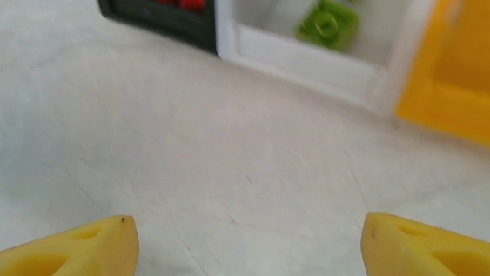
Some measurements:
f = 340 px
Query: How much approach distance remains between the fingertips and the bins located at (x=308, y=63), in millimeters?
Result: 132 mm
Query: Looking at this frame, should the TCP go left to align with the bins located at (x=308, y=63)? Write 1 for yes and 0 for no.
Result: 0
